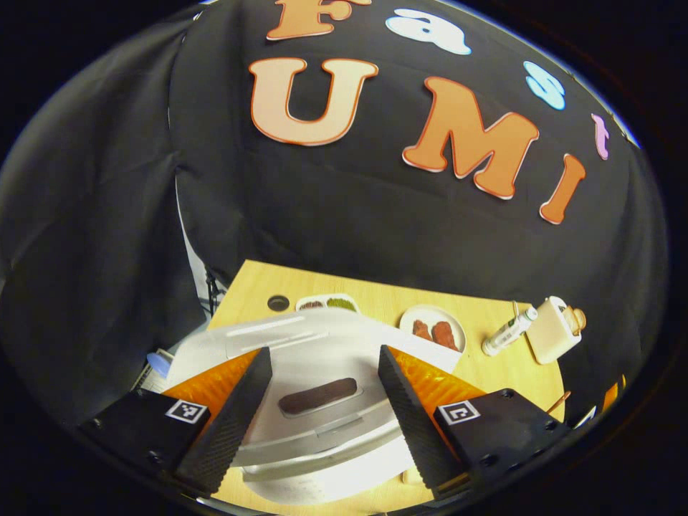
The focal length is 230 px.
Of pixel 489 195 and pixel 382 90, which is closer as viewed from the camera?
pixel 382 90

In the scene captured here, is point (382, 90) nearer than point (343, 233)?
Yes

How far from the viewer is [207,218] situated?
2.291 feet

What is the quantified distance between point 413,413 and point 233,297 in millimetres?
565

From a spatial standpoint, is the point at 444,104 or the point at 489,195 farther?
the point at 489,195

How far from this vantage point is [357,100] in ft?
1.353

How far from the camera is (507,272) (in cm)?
72.5

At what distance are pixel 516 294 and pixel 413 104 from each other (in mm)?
930

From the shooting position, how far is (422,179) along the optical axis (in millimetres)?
539

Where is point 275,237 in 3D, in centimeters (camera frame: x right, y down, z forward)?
(-22.4, -7.7, 72.5)

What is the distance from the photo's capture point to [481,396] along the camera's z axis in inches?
2.70

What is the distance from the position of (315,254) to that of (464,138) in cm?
59.9

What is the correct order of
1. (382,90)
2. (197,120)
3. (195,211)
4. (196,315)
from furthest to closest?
1. (196,315)
2. (195,211)
3. (197,120)
4. (382,90)

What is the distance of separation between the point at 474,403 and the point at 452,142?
0.593 m

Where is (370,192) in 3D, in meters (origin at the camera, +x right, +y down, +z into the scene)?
(0.073, -0.196, 0.581)

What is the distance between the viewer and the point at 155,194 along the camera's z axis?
1.635 ft

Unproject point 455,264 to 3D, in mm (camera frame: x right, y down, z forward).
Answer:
(383, 26, 721)

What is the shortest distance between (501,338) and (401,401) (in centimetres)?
55.7

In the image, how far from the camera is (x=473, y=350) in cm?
51.8

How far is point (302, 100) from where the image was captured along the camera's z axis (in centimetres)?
42.1

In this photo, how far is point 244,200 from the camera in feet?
2.144

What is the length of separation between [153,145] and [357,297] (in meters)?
0.802

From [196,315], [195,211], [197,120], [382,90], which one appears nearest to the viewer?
[382,90]
